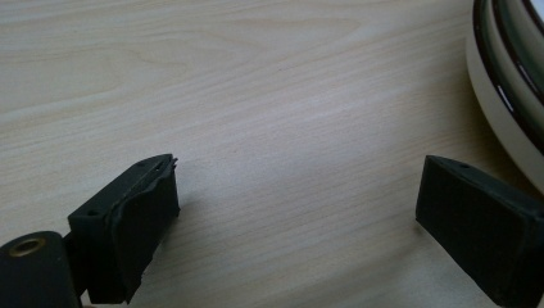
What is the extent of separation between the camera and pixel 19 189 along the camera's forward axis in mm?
105

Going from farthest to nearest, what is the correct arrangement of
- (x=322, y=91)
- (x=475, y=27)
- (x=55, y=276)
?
(x=322, y=91) > (x=475, y=27) > (x=55, y=276)

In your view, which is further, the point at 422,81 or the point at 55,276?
the point at 422,81

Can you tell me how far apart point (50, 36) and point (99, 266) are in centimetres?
14.0

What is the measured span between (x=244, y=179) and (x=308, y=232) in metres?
0.032

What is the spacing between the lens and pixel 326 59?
0.140 m

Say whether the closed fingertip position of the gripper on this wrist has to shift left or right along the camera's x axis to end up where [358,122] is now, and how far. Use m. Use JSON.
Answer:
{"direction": "right", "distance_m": 0.028}

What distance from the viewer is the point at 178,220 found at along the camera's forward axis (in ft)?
0.332

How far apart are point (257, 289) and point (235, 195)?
0.033 m

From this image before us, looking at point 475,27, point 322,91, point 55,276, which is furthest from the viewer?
point 322,91

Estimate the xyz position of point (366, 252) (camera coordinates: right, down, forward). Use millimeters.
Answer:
(33, 34, 98)

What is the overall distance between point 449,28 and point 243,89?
121mm

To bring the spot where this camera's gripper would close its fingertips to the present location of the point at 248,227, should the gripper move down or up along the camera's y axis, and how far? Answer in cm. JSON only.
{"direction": "down", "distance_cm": 1.9}

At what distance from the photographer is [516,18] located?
8.6 centimetres

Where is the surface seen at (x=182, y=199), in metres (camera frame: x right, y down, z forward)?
(-0.034, 0.017, 0.105)

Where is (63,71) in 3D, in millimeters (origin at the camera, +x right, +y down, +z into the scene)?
(-99, -40, 132)

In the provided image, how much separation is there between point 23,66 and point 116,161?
7.5 centimetres

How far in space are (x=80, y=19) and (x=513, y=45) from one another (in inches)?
7.56

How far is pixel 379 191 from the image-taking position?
10.8cm

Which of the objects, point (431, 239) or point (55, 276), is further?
point (431, 239)

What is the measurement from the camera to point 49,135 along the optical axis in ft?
0.379

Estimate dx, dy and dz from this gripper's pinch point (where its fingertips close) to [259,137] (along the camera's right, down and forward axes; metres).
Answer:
(-0.015, -0.014, 0.004)

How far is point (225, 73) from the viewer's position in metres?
0.133

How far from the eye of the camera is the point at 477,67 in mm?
98

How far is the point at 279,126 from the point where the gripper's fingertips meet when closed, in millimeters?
22

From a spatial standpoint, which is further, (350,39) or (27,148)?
(350,39)

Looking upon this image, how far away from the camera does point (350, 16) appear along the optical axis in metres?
0.155
